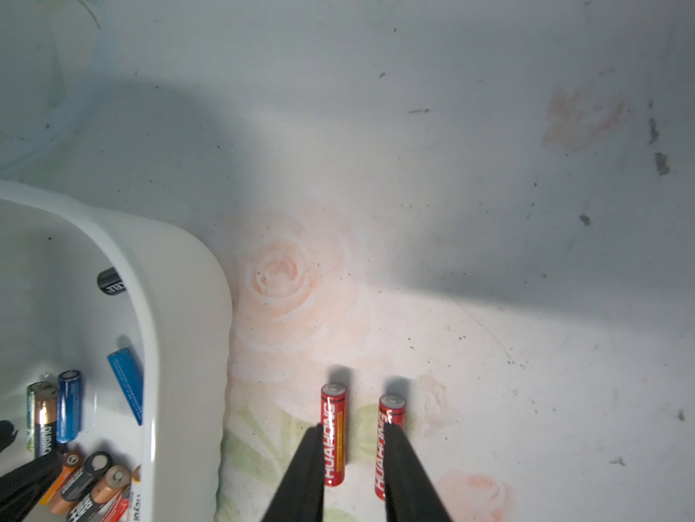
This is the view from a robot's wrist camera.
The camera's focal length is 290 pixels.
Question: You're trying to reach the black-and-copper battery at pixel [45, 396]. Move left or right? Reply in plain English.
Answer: Left for the black-and-copper battery at pixel [45, 396].

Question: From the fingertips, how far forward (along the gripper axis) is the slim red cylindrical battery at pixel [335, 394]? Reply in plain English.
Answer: Roughly 43 millimeters.

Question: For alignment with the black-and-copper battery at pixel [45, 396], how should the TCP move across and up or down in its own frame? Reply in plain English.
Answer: To line the gripper up with the black-and-copper battery at pixel [45, 396] in its own frame, it should move 190 millimeters to the left and 63 millimeters down.

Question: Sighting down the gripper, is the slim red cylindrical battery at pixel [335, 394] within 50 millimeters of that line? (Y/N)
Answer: Y

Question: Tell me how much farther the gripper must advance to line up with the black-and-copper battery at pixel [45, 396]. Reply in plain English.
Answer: About 67 millimeters along the axis.

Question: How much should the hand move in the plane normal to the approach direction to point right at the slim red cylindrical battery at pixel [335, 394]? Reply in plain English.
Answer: Go 5 millimeters to the left and 31 millimeters down.

